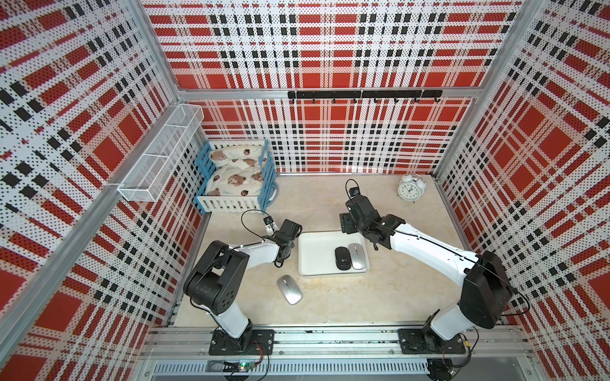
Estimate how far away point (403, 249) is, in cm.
56.3
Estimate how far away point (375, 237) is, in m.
0.598
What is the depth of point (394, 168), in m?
1.257
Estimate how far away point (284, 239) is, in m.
0.760
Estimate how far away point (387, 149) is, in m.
1.174
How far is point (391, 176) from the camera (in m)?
1.268
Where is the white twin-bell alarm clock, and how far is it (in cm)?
(411, 188), 106.5 cm
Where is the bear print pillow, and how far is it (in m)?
(249, 156), 1.094 m
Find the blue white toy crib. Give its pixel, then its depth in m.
(232, 176), 1.104 m
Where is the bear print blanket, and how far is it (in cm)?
(223, 180), 108.8 cm
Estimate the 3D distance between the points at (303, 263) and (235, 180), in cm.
49.6
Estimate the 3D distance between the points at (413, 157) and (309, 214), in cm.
61.5
